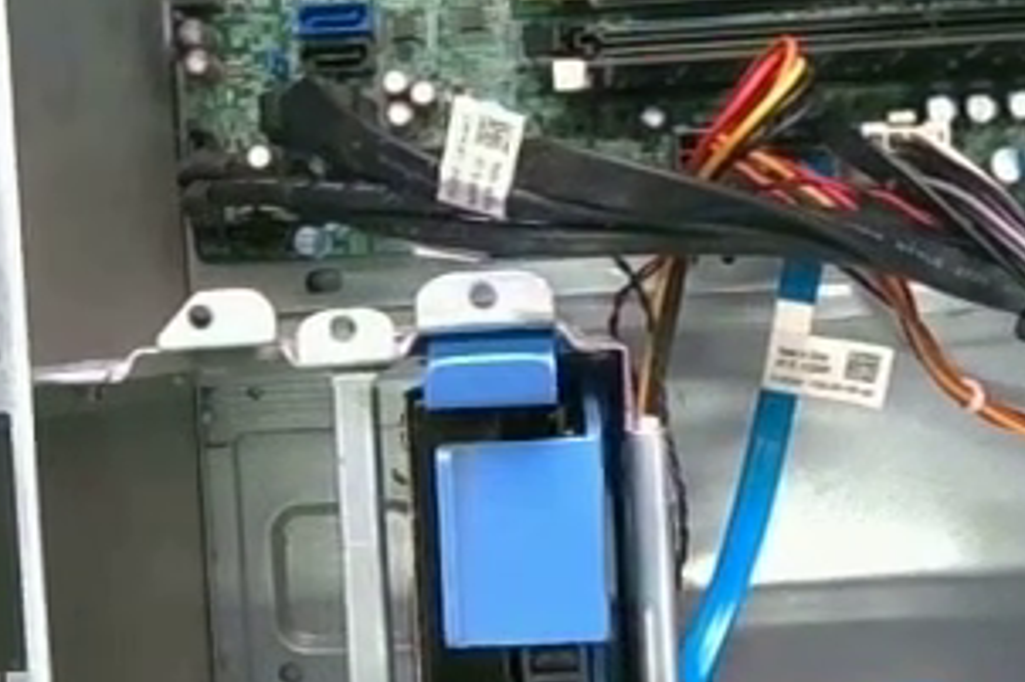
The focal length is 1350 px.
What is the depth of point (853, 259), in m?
0.249
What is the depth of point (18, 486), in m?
0.163
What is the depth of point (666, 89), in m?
0.303
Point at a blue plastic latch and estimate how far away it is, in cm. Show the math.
Pixel: (527, 517)
Edges: (520, 442), (528, 645)
Apparent size = √((528 - 520)² + (645 - 442)²) = 203 px
True size ≈ 2.6 cm
Depth = focal length · true size / apparent size = 1350 · 2.6 / 203 = 17.3 cm
